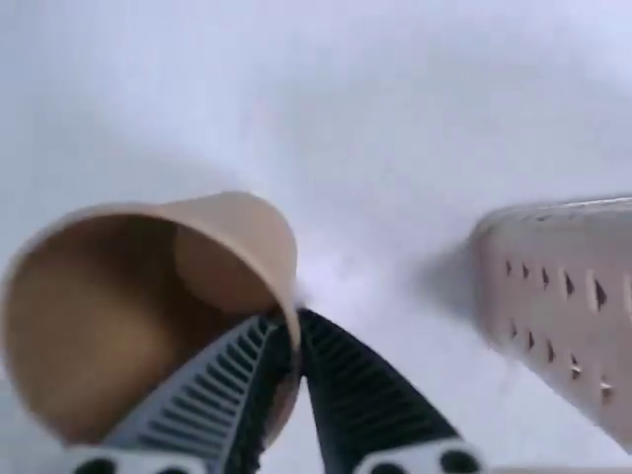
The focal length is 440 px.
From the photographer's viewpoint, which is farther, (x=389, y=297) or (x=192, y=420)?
(x=389, y=297)

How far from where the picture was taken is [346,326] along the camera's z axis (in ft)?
0.705

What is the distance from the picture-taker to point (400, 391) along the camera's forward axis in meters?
0.097

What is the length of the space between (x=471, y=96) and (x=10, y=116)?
21.6 cm

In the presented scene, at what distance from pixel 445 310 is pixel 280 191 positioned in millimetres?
97

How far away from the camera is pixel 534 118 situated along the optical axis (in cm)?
21.2

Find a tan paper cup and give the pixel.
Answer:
[118,295]

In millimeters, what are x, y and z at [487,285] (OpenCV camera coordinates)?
(80, 23, 208)

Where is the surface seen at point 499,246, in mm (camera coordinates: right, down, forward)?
(80, 4, 194)

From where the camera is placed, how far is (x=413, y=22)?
0.690 feet

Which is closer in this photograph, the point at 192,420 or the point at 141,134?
the point at 192,420

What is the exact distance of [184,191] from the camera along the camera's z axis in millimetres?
210

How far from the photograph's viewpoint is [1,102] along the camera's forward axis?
209 millimetres

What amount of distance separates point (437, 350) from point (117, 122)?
186 mm

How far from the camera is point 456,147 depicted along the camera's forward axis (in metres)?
0.209

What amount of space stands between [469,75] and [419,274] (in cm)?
9.6

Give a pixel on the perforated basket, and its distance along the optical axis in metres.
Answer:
(563,276), 0.148 metres

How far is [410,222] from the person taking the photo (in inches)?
8.32
